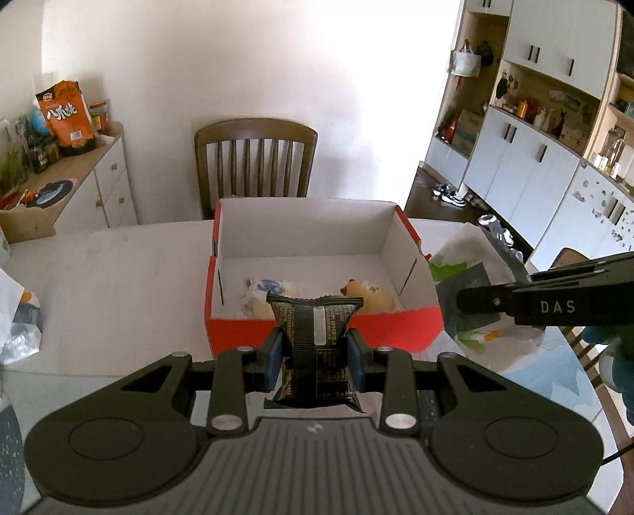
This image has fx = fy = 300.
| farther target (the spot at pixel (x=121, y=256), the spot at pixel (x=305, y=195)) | The spot at pixel (x=305, y=195) |
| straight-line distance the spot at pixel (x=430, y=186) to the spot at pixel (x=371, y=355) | 286 centimetres |
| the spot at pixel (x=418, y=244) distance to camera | 39 centimetres |
